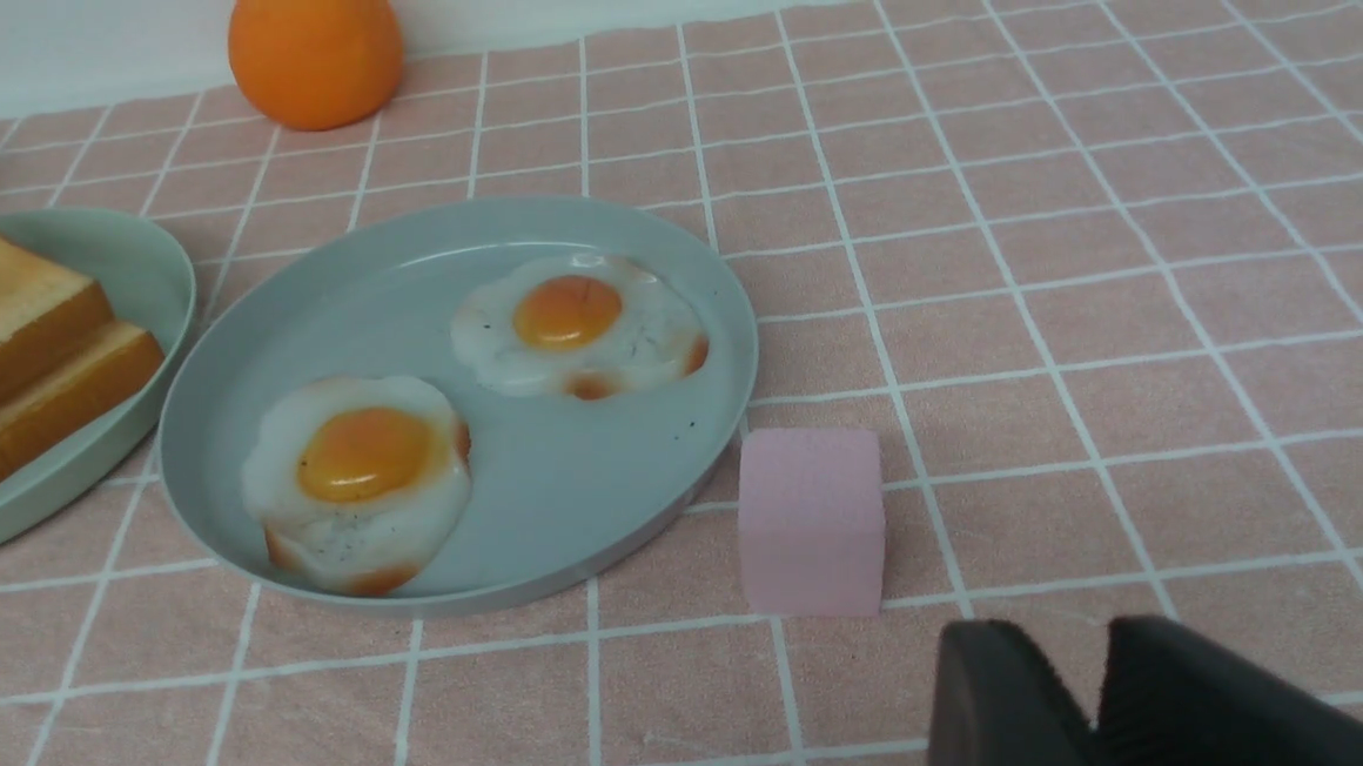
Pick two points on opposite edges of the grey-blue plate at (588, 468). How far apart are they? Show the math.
Real span ≈ 18.4 cm
Edge pixels: (170, 494), (755, 324)
Span in the image = √((755 - 170)² + (494 - 324)²) = 609 px
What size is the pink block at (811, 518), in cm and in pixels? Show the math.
Real span ≈ 4.8 cm
Edge pixels: (811, 429), (811, 615)
Span in the image = 615 - 429 = 186 px
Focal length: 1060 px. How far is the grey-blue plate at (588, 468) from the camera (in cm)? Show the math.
Distance from the camera = focal length · real span / span in the image = 1060 · 18.4 / 609 = 32.0 cm
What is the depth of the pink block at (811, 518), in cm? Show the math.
Distance from the camera = focal length · real span / span in the image = 1060 · 4.8 / 186 = 27.4 cm
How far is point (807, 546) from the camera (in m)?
0.253
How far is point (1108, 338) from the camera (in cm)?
33.3
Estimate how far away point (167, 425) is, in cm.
33.1
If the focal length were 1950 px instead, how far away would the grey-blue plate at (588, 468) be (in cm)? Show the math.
Distance from the camera = focal length · real span / span in the image = 1950 · 18.4 / 609 = 58.9 cm
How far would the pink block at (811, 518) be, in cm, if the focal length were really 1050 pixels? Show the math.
Distance from the camera = focal length · real span / span in the image = 1050 · 4.8 / 186 = 27.1 cm
